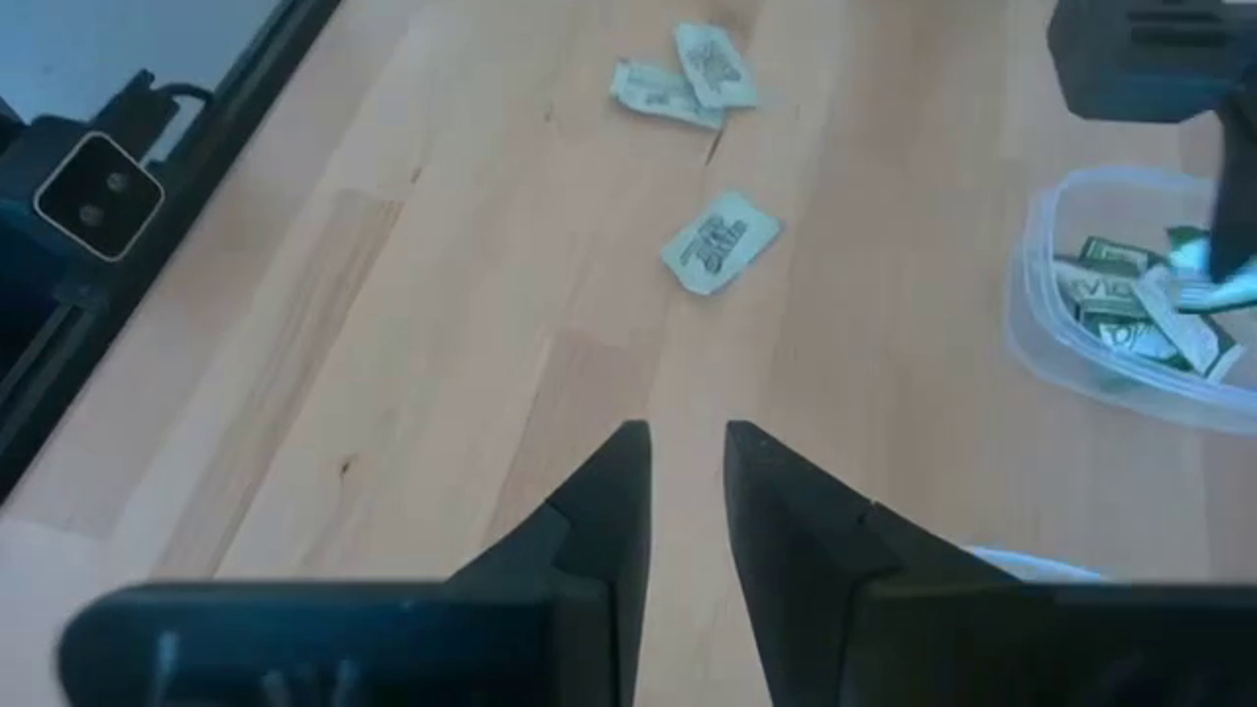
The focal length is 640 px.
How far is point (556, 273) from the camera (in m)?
0.30
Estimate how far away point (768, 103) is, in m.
0.34
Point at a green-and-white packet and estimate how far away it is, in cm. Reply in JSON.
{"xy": [717, 244], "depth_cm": 30.6}
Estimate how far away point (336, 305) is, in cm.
28.8
